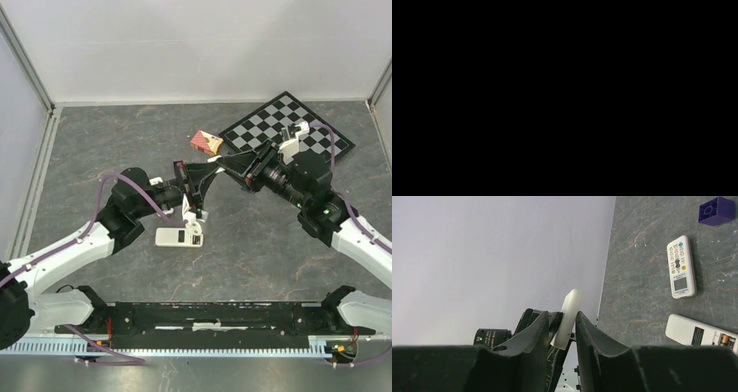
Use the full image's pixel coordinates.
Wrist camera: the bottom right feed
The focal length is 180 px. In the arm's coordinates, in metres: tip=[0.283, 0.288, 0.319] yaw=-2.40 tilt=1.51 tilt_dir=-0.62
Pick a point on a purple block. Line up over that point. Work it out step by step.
Purple block: at (716, 210)
Spot straight below the gripper: (562, 314)
Error right in the picture ≈ 0.017 m
Error up in the picture ≈ 0.208 m
Picture right, in the arm's axes = (cos(yaw), sin(yaw)) = (cos(-2.40), sin(-2.40)) = (-0.737, -0.675)
Picture up, in the arm's axes = (-sin(yaw), cos(yaw)) = (0.675, -0.737)
Move = error right × picture right + error up × picture up = 0.017 × (-0.737, -0.675) + 0.208 × (0.675, -0.737) = (0.128, -0.165) m
Goal = tip + move = (0.283, 0.288) + (0.128, -0.165) = (0.411, 0.123) m
Distance to move = √(0.128² + (-0.165)²) = 0.209 m
Lined up to begin with (within 0.02 m)? 0.209 ≥ 0.02, so no
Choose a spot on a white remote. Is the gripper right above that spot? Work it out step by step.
White remote: at (681, 266)
Spot straight below the gripper: (562, 314)
Error right in the picture ≈ -0.084 m, ignoring height (the point only appears right of the landing spot because of the viewpoint)
Error up in the picture ≈ 0.165 m
Picture right, in the arm's axes = (cos(yaw), sin(yaw)) = (cos(-2.40), sin(-2.40)) = (-0.737, -0.675)
Picture up, in the arm's axes = (-sin(yaw), cos(yaw)) = (0.675, -0.737)
Move = error right × picture right + error up × picture up = -0.084 × (-0.737, -0.675) + 0.165 × (0.675, -0.737) = (0.173, -0.065) m
Goal = tip + move = (0.283, 0.288) + (0.173, -0.065) = (0.456, 0.223) m
Distance to move = √(0.173² + (-0.065)²) = 0.185 m
Lined up (within 0.02 m)? 0.185 ≥ 0.02, so no
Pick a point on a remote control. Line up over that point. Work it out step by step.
Remote control: at (696, 332)
Spot straight below the gripper: (562, 314)
Error right in the picture ≈ -0.106 m, ignoring height (the point only appears right of the landing spot because of the viewpoint)
Error up in the picture ≈ 0.034 m, ignoring height (the point only appears below the landing spot because of the viewpoint)
Picture right, in the arm's axes = (cos(yaw), sin(yaw)) = (cos(-2.40), sin(-2.40)) = (-0.737, -0.675)
Picture up, in the arm's axes = (-sin(yaw), cos(yaw)) = (0.675, -0.737)
Move = error right × picture right + error up × picture up = -0.106 × (-0.737, -0.675) + 0.034 × (0.675, -0.737) = (0.101, 0.046) m
Goal = tip + move = (0.283, 0.288) + (0.101, 0.046) = (0.384, 0.334) m
Distance to move = √(0.101² + 0.046²) = 0.111 m
Lined up to begin with (within 0.02 m)? 0.111 ≥ 0.02, so no
